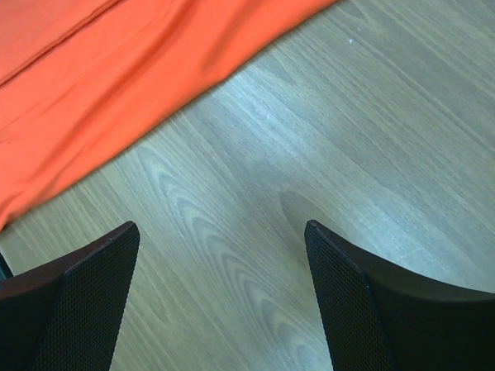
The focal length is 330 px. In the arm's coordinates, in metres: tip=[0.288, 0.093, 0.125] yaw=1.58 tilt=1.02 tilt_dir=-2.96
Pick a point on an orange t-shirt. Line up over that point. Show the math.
Orange t-shirt: pixel (77, 68)
Where the gripper would land: (263, 228)
Error right in the picture ~ -0.185 m
Error up in the picture ~ 0.160 m
Picture right, in the arm's axes = (cos(yaw), sin(yaw)) = (cos(1.58), sin(1.58)) = (-0.009, 1.000)
Picture up, in the arm's axes = (-sin(yaw), cos(yaw)) = (-1.000, -0.009)
Move = error right * picture right + error up * picture up = -0.185 * (-0.009, 1.000) + 0.160 * (-1.000, -0.009) = (-0.158, -0.186) m
New position = tip + move = (0.288, 0.093) + (-0.158, -0.186) = (0.130, -0.093) m
Distance to move = sqrt((-0.158)**2 + (-0.186)**2) = 0.244 m
Already lined up (within 0.02 m)? 0.244 >= 0.02, so no
